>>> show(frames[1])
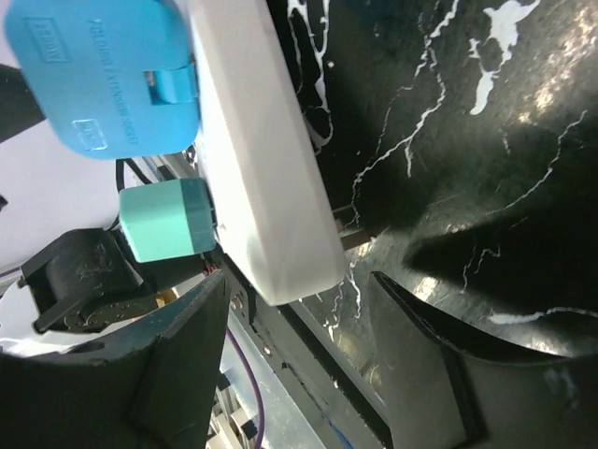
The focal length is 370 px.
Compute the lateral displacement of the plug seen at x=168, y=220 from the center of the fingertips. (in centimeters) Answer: Left 6.7cm
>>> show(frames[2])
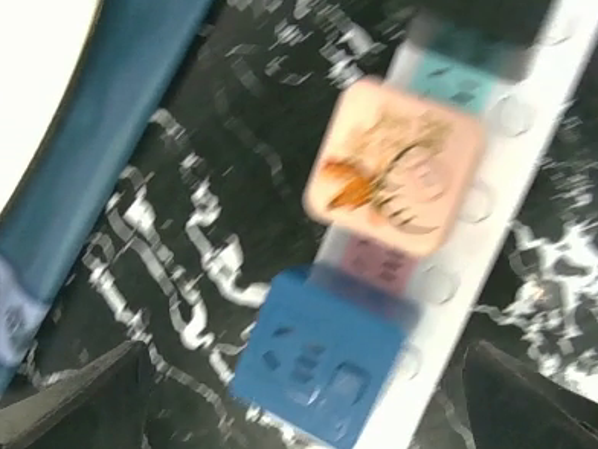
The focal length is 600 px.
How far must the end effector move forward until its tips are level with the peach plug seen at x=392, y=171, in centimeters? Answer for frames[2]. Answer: ~9.5cm
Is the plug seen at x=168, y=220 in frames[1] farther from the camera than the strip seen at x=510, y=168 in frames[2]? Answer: No
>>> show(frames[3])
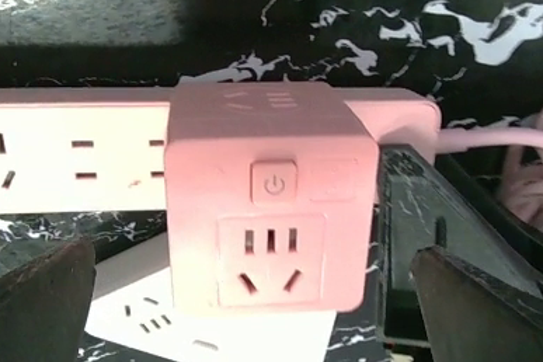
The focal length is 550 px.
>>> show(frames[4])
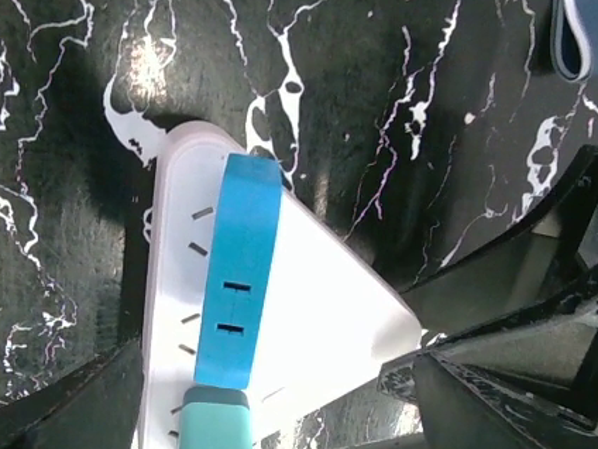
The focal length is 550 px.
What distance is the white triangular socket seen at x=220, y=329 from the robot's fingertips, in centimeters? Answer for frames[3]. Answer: ~14.2cm
